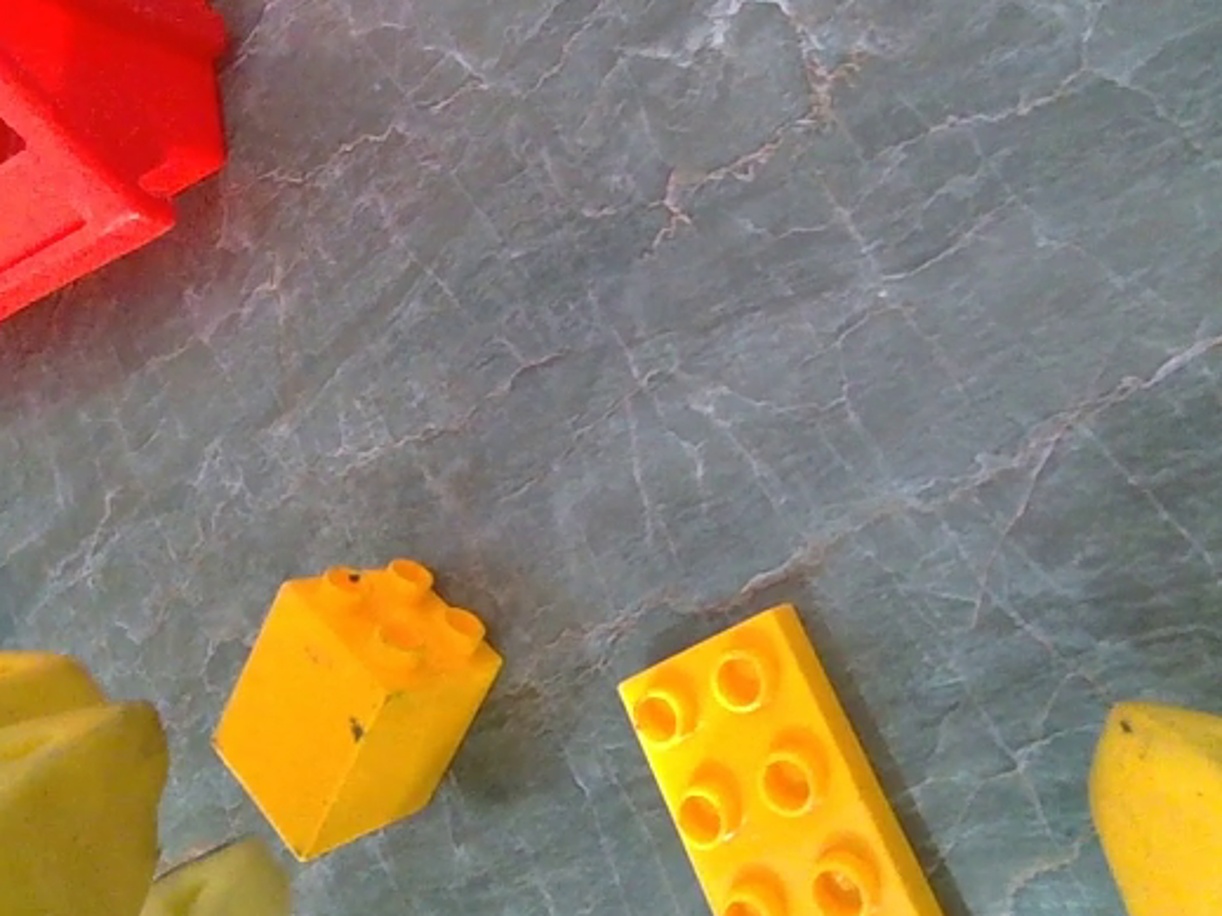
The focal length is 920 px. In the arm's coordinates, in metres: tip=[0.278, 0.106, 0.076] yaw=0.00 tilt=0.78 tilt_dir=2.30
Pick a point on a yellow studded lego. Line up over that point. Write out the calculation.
Yellow studded lego: pixel (815, 886)
Spot straight below the gripper: (838, 659)
Offset right in the image ≈ 0.000 m
Offset up in the image ≈ -0.031 m
Image right, in the arm's axes = (cos(yaw), sin(yaw)) = (cos(0.00), sin(0.00)) = (1.000, 0.000)
Image up, in the arm's axes = (-sin(yaw), cos(yaw)) = (0.000, 1.000)
Move = offset right × image right + offset up × image up = 0.000 × (1.000, 0.000) + (-0.031) × (0.000, 1.000) = (0.000, -0.031) m
Target = tip + move = (0.278, 0.106) + (0.000, -0.031) = (0.278, 0.075) m
Distance to move = √(0.000² + (-0.031)²) = 0.031 m
Lined up already (within 0.02 m)? 0.031 ≥ 0.02, so no
